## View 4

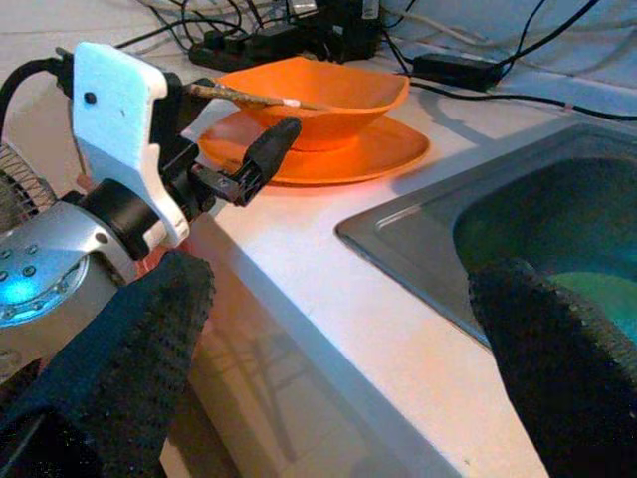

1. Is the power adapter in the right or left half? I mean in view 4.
right
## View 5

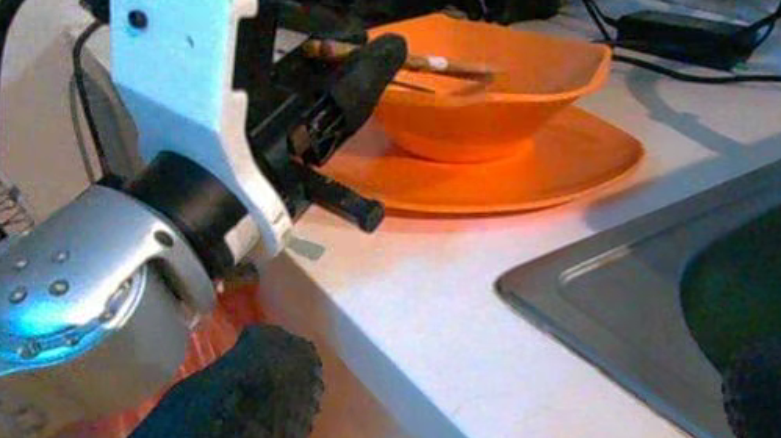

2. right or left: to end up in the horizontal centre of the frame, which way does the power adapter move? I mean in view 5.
left
